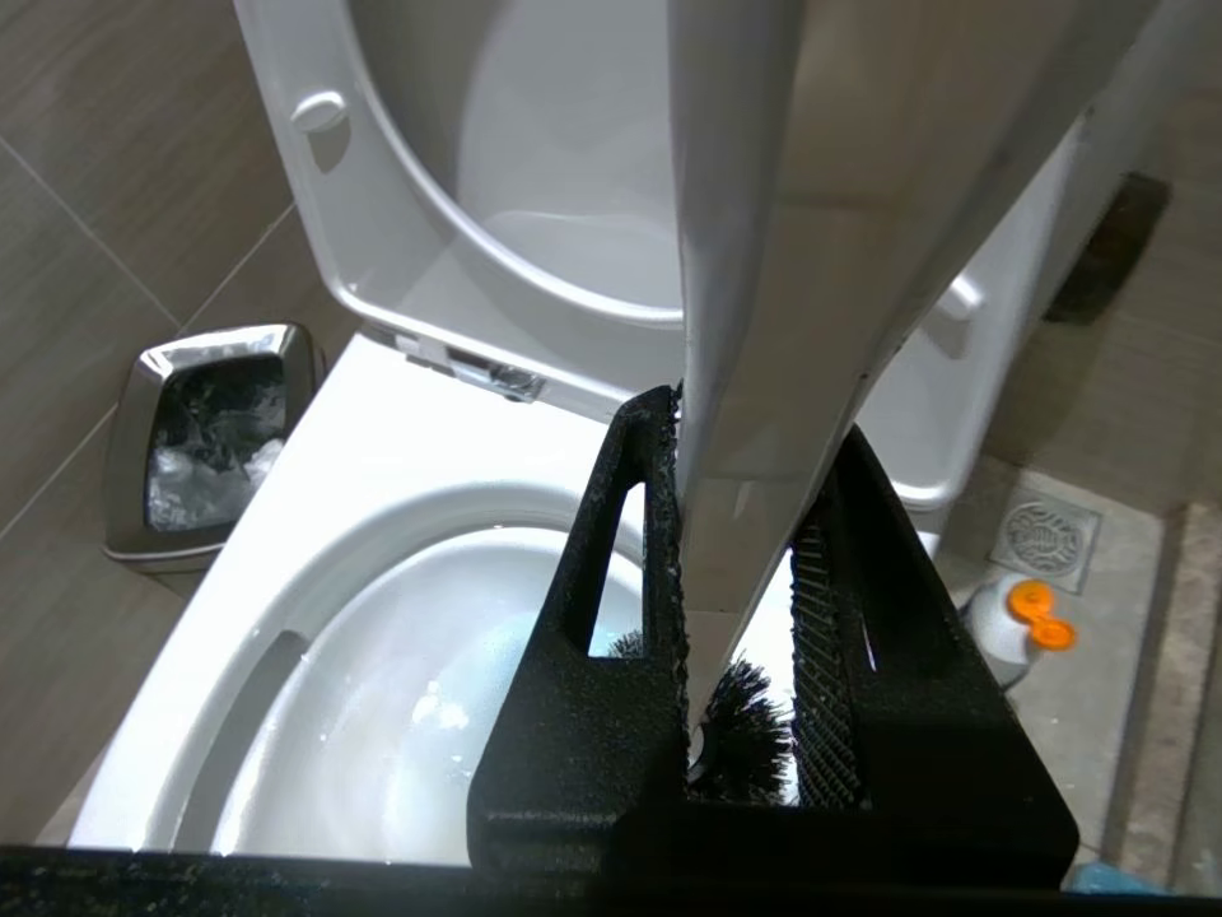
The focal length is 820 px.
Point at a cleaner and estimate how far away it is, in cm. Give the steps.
Position in the image: (1011, 619)
Edges: (995, 583), (1037, 657)
Span in pixels = √((1037 - 995)² + (657 - 583)²) = 85 px
True span ≈ 6.1 cm
Distance = focal length · true span / span in pixels = 820 · 6.1 / 85 = 58.8 cm
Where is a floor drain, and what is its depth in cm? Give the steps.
Position in the image: (1045, 533)
Edges: (1002, 523), (1090, 554)
Span in pixels = √((1090 - 1002)² + (554 - 523)²) = 93 px
True span ≈ 9.4 cm
Distance = focal length · true span / span in pixels = 820 · 9.4 / 93 = 82.9 cm
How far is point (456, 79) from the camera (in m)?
0.391
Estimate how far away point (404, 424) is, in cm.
53.0
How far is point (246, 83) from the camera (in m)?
0.749
